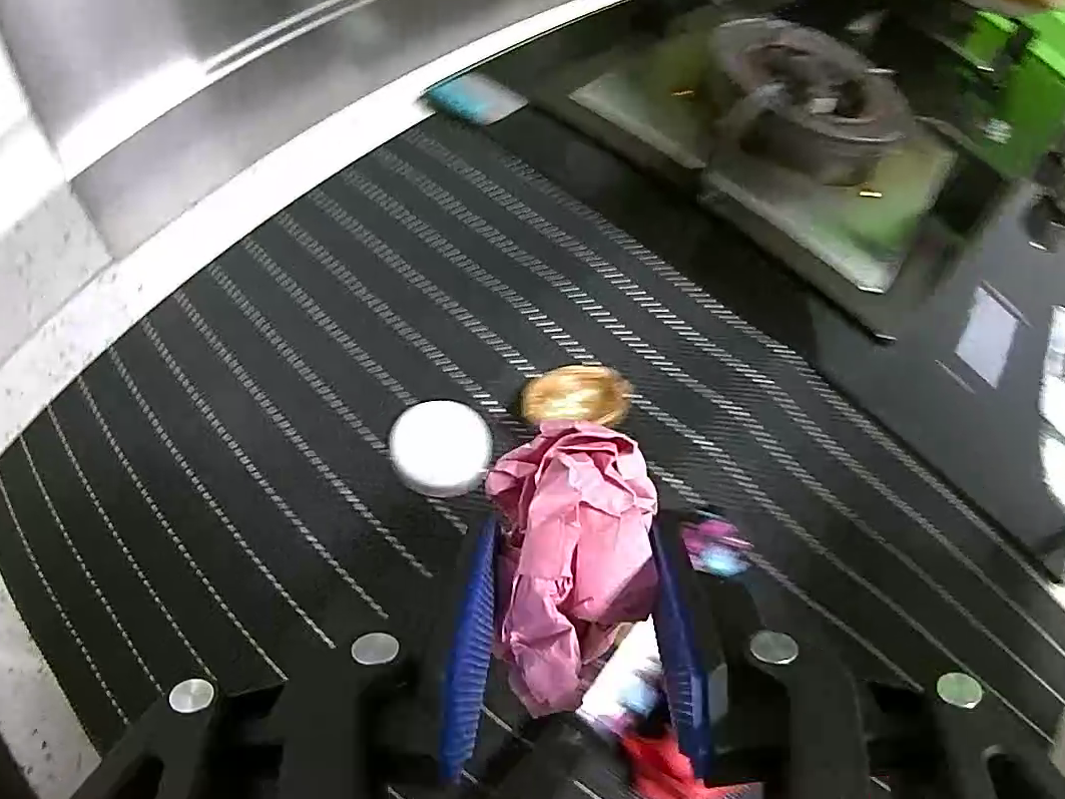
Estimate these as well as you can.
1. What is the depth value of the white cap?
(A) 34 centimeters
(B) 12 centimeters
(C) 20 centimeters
(C) 20 centimeters
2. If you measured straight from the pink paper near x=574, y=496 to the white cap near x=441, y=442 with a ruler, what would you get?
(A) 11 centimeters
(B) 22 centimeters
(A) 11 centimeters
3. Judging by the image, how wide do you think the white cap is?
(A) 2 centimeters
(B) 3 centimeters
(B) 3 centimeters
